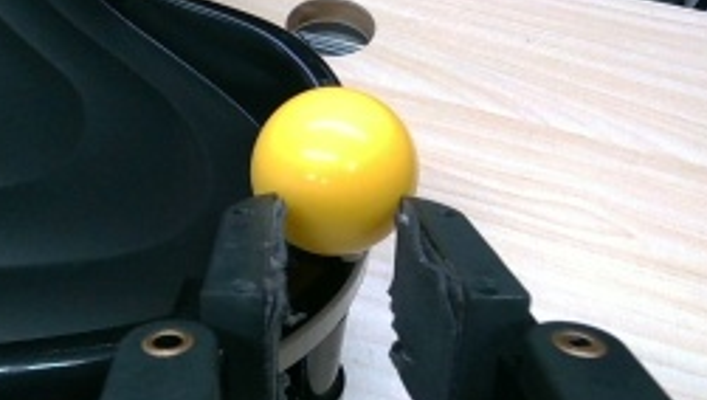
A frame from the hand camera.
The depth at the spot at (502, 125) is 12.3 inches.
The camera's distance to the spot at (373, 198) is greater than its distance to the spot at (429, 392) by 1.4 inches.
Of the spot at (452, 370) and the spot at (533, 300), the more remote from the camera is the spot at (533, 300).
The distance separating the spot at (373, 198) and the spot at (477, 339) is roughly 2.0 inches.
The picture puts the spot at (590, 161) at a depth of 12.0 inches.
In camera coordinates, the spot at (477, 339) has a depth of 3.1 inches.
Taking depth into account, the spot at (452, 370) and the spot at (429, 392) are 0.4 inches apart.
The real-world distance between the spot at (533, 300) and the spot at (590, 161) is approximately 3.3 inches.
